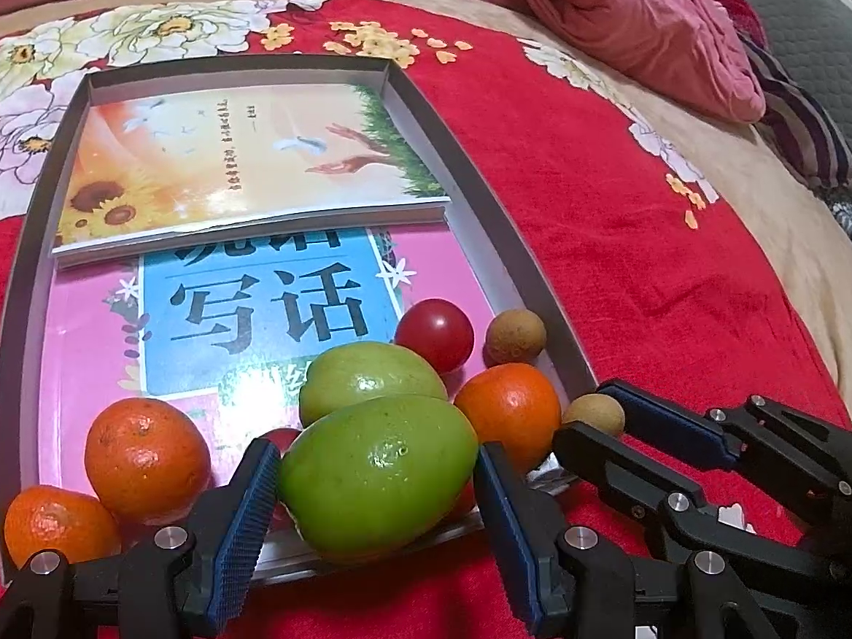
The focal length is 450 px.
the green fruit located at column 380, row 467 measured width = 3.6 cm
